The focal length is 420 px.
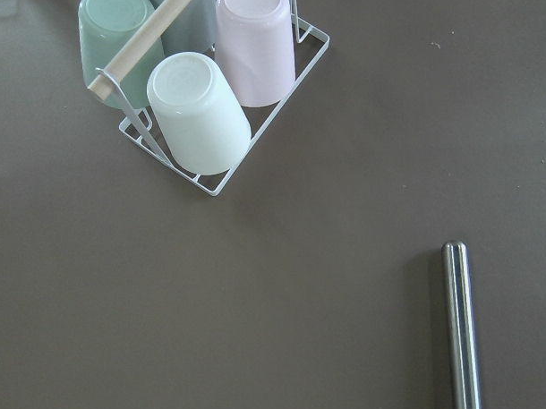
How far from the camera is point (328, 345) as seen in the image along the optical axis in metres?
0.413

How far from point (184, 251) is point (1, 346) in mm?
206

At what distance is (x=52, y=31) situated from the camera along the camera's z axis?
503 mm

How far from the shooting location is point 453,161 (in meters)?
0.460

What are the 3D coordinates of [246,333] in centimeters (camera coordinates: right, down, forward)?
(-2.7, 13.0, 41.7)

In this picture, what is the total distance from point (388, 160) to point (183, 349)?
29.5 centimetres

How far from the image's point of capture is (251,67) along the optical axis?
1.136 feet

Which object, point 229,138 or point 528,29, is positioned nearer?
point 229,138

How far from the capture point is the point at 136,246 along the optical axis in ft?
1.439

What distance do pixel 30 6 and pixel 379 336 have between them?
1.844 feet

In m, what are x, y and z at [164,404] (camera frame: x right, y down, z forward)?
(-0.106, 0.195, 0.401)

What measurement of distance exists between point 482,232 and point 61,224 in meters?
0.448

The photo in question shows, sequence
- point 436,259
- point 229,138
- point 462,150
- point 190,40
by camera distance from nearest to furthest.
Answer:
point 229,138, point 190,40, point 436,259, point 462,150

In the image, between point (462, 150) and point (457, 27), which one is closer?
point (462, 150)

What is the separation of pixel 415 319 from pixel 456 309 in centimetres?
4.0

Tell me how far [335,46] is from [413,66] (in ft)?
0.311

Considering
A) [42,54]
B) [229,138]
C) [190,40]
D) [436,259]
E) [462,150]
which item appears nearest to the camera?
[229,138]

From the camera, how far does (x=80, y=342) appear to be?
1.362 ft

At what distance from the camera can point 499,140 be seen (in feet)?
1.527

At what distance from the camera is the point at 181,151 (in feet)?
1.129

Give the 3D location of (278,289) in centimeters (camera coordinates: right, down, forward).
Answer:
(0.6, 8.7, 42.7)

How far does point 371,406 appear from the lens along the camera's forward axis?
0.399 meters

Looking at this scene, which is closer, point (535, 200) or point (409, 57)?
point (535, 200)
